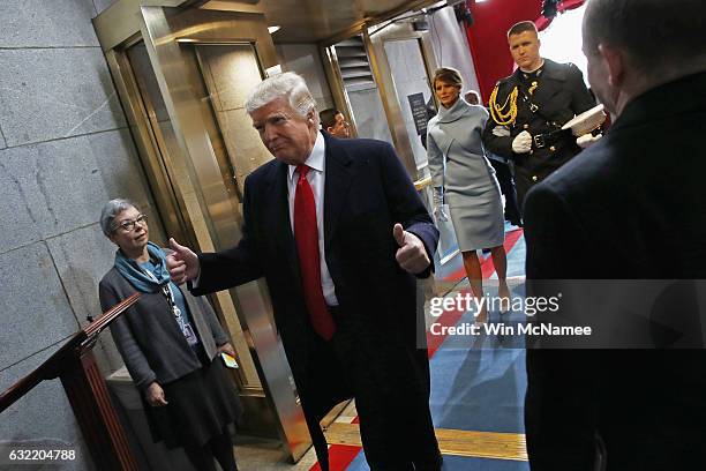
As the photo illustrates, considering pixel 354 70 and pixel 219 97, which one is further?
pixel 354 70

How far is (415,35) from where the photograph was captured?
5.83 meters

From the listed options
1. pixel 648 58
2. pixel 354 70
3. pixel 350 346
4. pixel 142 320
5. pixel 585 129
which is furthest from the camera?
pixel 354 70

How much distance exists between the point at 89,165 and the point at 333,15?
7.61 ft

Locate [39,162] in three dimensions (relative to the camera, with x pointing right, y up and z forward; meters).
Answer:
(-1.58, 0.37, 2.40)

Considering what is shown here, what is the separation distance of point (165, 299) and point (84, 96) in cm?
127

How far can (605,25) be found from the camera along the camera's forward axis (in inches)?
29.9

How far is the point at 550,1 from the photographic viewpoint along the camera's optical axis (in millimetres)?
5012

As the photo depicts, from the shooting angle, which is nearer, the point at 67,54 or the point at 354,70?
the point at 67,54

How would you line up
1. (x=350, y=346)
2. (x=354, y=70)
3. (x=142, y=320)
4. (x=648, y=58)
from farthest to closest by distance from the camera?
(x=354, y=70) > (x=142, y=320) > (x=350, y=346) > (x=648, y=58)

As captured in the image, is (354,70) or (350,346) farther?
(354,70)

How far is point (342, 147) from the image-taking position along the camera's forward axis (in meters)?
1.80

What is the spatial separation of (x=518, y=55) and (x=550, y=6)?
2.81m

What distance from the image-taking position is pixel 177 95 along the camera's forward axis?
2.46m

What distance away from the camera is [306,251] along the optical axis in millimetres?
1751

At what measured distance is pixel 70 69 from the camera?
2562mm

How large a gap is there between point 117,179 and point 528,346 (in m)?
2.59

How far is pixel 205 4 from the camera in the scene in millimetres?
2576

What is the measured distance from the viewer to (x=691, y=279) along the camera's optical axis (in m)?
0.75

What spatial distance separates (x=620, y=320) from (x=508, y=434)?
5.66ft

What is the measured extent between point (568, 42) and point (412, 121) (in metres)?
1.87

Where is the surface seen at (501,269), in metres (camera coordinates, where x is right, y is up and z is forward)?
(1.12, -0.26, 3.58)

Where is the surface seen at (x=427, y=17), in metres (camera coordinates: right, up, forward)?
(0.99, 2.88, 6.30)
